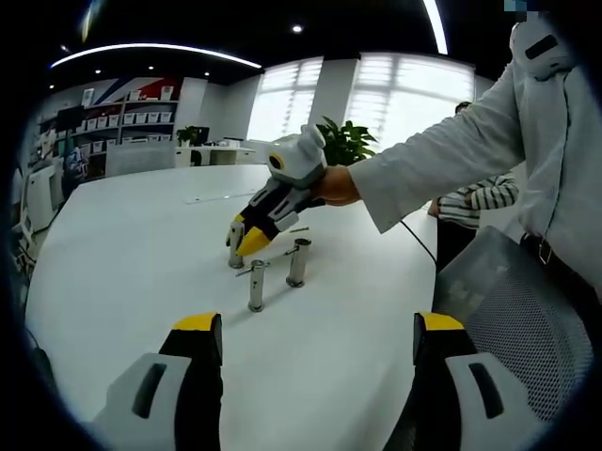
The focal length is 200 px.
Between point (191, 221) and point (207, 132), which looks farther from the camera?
point (207, 132)

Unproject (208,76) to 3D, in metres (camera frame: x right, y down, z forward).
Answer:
(-2.923, -4.238, 3.671)

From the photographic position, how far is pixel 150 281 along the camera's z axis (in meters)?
0.19

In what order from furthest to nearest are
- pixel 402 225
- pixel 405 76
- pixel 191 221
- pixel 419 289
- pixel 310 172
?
pixel 405 76
pixel 402 225
pixel 191 221
pixel 419 289
pixel 310 172

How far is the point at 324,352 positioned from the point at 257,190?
0.61 meters

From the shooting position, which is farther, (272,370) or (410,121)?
(410,121)

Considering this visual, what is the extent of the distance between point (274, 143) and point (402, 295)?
0.984 ft

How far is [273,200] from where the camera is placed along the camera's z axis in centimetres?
29.3

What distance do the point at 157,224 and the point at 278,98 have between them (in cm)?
402.1

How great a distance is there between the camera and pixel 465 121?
218 millimetres

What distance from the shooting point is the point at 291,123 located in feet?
10.76

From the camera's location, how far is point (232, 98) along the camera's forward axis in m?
4.09

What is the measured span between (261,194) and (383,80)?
2.96 m

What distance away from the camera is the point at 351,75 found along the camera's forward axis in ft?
7.67

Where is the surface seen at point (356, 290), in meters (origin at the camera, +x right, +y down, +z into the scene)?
(0.064, 0.091, 0.283)

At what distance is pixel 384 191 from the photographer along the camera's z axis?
28.5cm

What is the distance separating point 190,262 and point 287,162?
0.20 meters

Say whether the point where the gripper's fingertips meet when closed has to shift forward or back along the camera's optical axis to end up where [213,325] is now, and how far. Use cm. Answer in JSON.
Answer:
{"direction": "back", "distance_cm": 2.9}

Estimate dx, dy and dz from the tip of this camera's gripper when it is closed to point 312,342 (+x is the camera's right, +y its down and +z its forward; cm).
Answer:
(-0.5, 6.0, 7.0)

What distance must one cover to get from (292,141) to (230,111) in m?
5.38

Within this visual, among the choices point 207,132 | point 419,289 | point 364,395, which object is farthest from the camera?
point 207,132

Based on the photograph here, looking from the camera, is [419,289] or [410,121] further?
[410,121]

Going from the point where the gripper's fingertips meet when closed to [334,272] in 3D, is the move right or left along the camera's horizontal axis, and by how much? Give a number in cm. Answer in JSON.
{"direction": "right", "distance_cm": 2.9}

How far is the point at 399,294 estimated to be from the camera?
288mm

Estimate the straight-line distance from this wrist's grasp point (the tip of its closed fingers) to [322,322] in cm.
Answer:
11.1

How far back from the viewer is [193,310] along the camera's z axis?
0.591ft

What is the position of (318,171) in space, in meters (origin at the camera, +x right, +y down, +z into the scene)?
(0.006, -0.081, 0.268)
